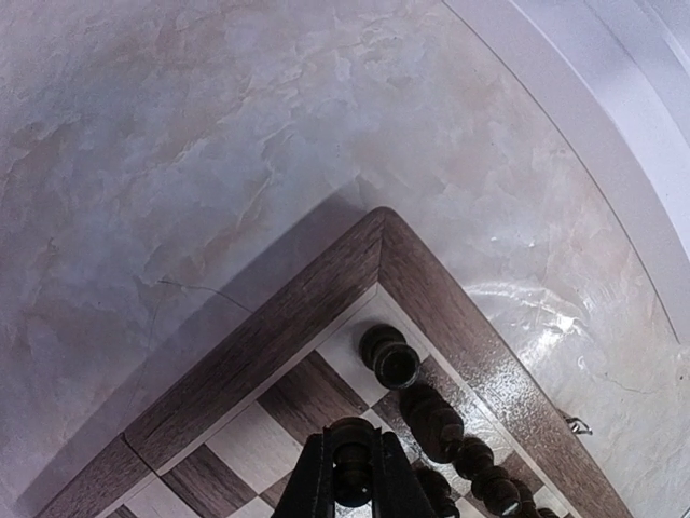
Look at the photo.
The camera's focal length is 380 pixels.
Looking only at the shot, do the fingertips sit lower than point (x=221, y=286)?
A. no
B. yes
B
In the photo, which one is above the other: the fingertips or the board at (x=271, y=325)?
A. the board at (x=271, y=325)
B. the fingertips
A
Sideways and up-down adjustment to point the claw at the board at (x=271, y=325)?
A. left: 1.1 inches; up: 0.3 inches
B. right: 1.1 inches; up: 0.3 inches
A
